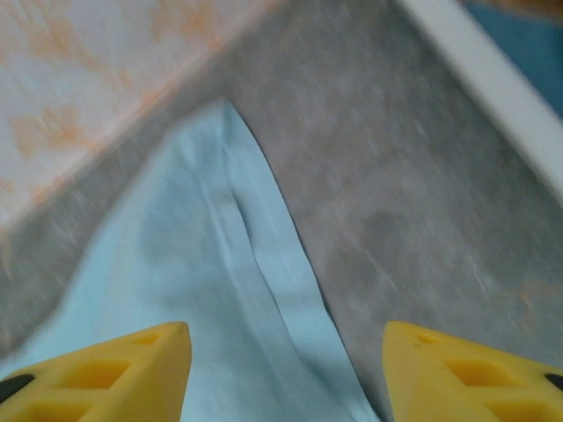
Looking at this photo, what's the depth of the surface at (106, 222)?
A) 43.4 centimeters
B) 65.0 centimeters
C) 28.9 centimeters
C
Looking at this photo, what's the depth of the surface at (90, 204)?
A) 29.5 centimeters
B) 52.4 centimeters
A
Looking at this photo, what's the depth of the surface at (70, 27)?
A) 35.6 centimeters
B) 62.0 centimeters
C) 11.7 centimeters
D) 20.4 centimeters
D
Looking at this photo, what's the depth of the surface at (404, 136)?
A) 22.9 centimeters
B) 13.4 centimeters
A
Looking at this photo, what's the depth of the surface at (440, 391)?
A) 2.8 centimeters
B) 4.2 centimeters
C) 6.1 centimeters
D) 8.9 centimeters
C
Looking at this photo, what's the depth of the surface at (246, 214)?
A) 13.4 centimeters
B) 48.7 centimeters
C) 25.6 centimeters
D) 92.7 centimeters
C
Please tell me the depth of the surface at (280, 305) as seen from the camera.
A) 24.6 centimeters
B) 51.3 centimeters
A
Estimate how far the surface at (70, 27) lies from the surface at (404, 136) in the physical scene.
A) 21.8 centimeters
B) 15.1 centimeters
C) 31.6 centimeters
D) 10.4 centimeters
A
